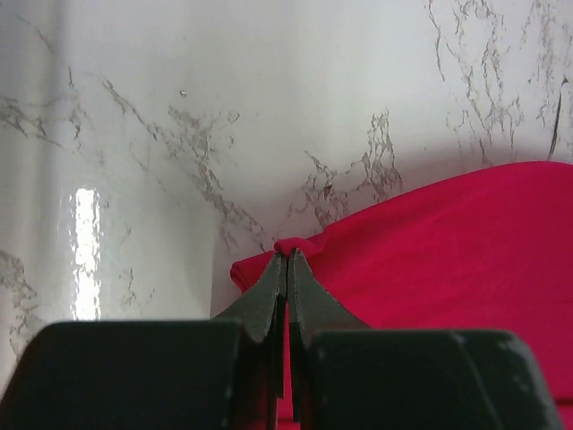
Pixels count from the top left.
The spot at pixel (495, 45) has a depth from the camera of 0.224 m.
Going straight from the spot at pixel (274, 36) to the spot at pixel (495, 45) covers 0.151 m.
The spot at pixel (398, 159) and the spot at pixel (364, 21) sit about 0.079 m from each other.
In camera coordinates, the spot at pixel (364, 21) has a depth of 0.189 m.
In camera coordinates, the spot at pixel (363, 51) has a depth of 0.192 m.
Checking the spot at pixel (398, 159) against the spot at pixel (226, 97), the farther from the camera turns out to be the spot at pixel (398, 159).
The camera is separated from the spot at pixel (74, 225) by 0.156 m.
